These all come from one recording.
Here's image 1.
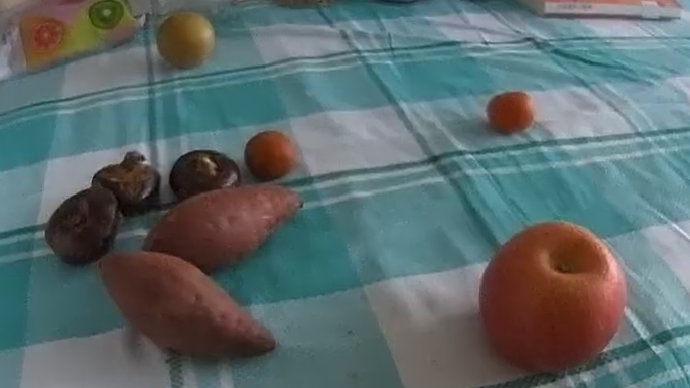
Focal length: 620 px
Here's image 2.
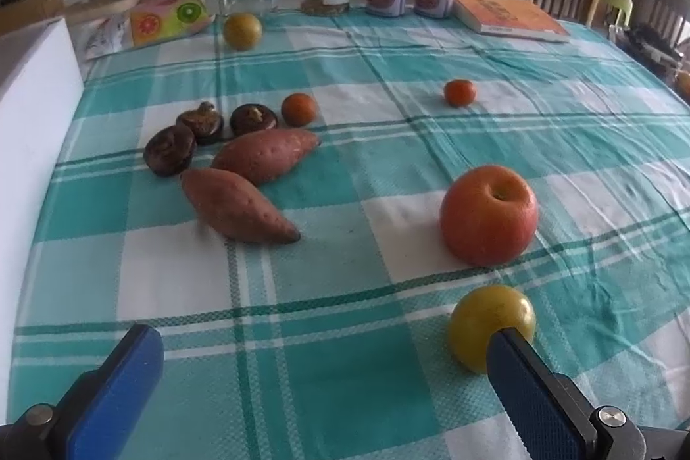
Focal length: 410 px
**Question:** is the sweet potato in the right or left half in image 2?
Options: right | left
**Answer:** left

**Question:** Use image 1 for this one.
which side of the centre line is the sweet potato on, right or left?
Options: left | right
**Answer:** left

